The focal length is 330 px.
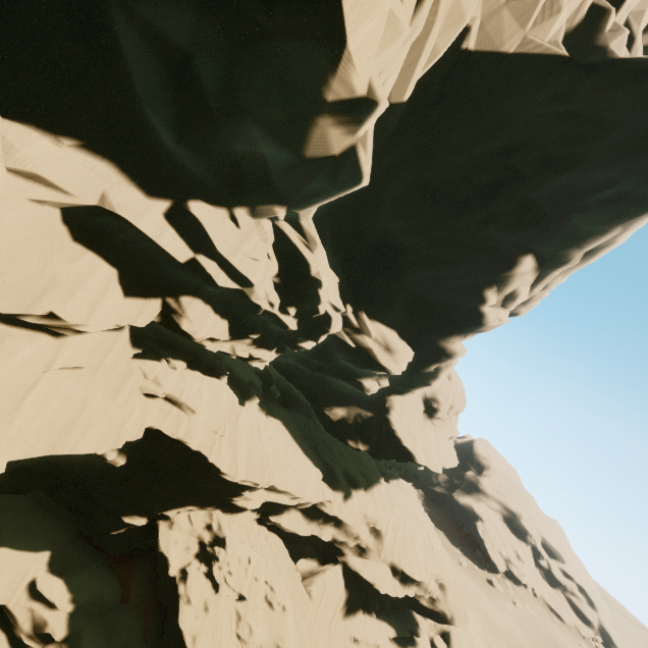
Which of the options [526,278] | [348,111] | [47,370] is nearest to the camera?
[348,111]

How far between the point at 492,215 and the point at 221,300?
16362 millimetres

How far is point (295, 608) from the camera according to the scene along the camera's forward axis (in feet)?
52.7

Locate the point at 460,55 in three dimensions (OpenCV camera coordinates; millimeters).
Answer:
(5344, -10568, 12829)

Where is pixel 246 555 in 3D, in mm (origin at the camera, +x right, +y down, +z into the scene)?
(-3814, 11311, 15927)

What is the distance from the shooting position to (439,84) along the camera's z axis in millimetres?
13687

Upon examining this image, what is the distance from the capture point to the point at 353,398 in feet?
97.0

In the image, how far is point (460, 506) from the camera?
229ft

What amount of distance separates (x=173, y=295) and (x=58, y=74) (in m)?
6.34

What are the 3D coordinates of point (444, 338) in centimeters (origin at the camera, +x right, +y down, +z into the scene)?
(931, 112, 2519)

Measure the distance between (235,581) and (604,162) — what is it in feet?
91.0

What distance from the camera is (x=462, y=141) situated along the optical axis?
16.8 metres

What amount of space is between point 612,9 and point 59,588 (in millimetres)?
34062

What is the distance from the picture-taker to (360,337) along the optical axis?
20462 millimetres

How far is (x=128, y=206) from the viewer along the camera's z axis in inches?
284

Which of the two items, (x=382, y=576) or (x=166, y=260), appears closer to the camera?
(x=166, y=260)

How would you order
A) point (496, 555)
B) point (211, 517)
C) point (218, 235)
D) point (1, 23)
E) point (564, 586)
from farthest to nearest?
point (564, 586), point (496, 555), point (211, 517), point (218, 235), point (1, 23)

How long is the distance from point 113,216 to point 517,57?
17.3 metres

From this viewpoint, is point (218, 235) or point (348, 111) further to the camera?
point (218, 235)

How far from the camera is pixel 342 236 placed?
1983cm

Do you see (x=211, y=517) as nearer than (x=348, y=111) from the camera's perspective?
No

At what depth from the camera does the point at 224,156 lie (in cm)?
815

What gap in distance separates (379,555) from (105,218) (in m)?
29.5
